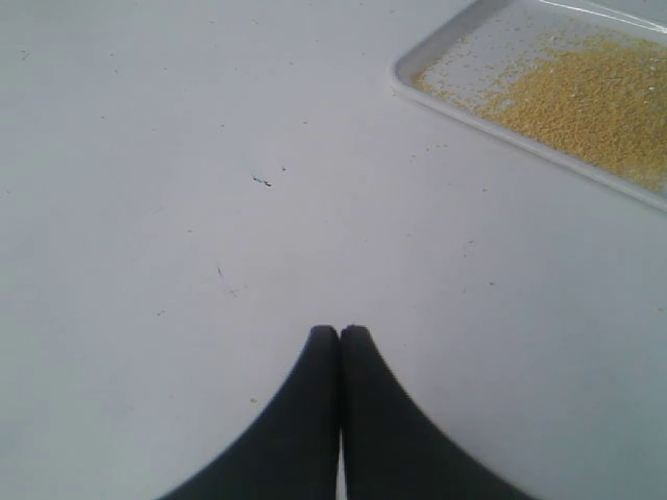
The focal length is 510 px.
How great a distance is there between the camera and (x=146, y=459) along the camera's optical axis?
0.690 ft

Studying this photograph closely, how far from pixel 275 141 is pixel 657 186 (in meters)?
0.230

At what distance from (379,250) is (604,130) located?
0.173 metres

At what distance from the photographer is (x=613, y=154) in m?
0.316

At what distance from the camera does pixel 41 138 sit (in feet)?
1.139

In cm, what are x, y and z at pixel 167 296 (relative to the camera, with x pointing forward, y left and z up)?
(26.0, 8.3, -3.5)

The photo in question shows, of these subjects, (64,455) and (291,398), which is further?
(64,455)

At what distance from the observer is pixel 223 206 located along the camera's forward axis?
300mm

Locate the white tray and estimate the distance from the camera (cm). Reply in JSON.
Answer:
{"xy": [458, 105], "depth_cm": 35.4}

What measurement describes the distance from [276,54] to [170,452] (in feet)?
0.997

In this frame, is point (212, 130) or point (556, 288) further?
point (212, 130)

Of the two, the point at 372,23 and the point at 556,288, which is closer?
the point at 556,288

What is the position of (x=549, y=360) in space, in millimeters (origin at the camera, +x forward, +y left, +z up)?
(231, -97, -60)

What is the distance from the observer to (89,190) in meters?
0.312

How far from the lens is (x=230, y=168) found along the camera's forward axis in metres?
0.321

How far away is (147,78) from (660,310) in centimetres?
36.3

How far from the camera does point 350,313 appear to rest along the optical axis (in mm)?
250

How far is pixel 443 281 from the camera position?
0.854 ft
